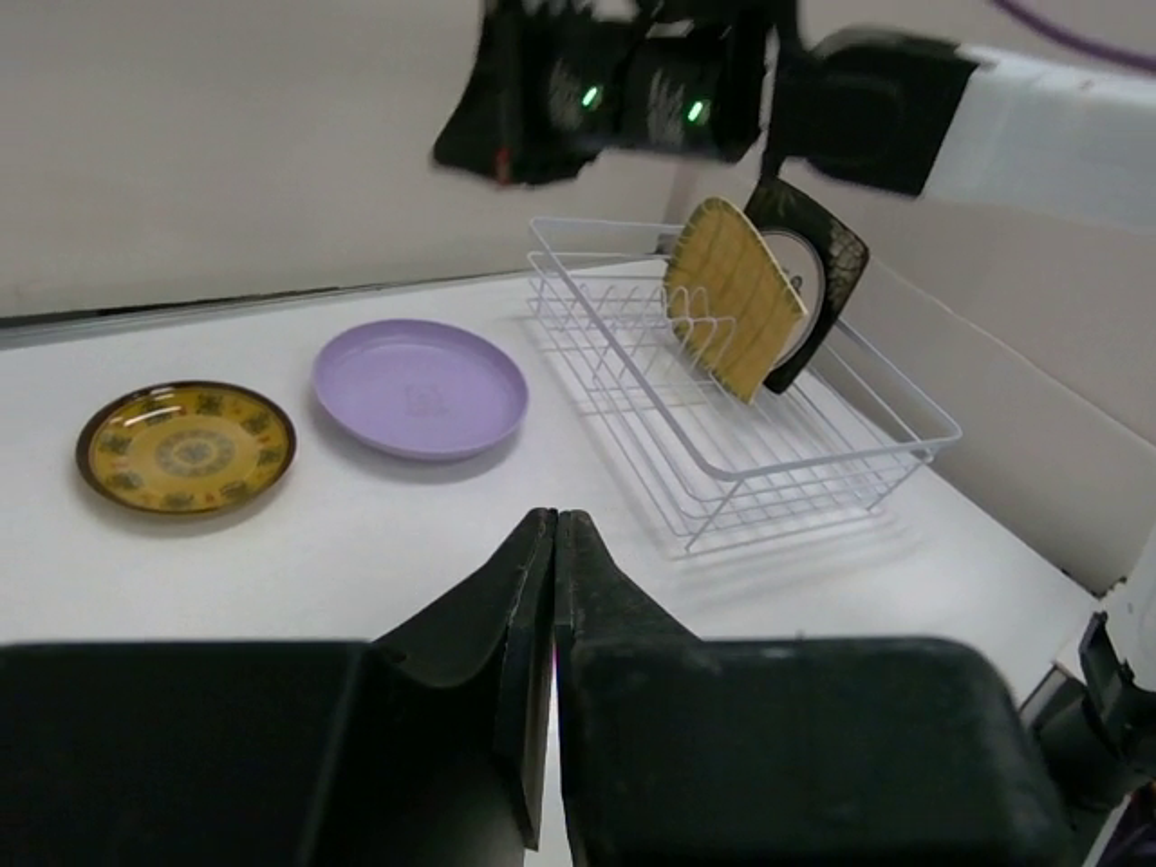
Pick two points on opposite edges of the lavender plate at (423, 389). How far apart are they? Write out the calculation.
True size ~ 19.4 cm
Edges: (316, 368), (525, 410)
Apparent size = sqrt((525 - 316)**2 + (410 - 368)**2) = 213 px
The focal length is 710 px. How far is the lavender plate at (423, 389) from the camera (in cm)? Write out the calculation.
Depth = focal length * true size / apparent size = 710 * 19.4 / 213 = 64.7 cm
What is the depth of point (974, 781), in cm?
3.0
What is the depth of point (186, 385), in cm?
58.3
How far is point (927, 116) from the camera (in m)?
0.284
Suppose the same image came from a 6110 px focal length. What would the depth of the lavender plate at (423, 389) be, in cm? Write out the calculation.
Depth = focal length * true size / apparent size = 6110 * 19.4 / 213 = 556.5 cm
